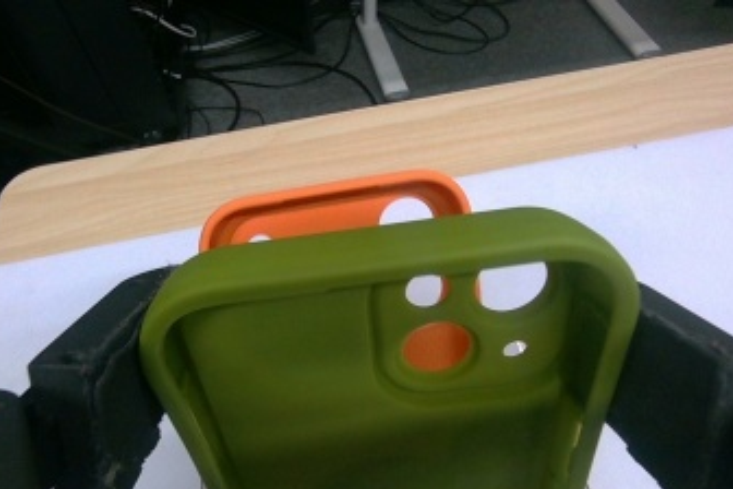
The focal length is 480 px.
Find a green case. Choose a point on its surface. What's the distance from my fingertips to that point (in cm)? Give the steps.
Where the fingertips would meet: at (373, 293), depth ~ 11.4 cm
Green case: at (339, 433), depth ~ 9.0 cm
Ahead = object depth - fingertip depth = 9.0 - 11.4 = -2.4 cm
Right of the fingertips ~ -0.9 cm
Down from the fingertips ~ 2.5 cm
Total distance = sqrt(ahead**2 + right**2 + down**2) = sqrt((-2.4)**2 + (-0.9)**2 + 2.5**2) = 3.6 cm
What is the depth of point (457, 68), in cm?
137.8
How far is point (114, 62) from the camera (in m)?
1.075
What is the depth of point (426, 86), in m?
1.351
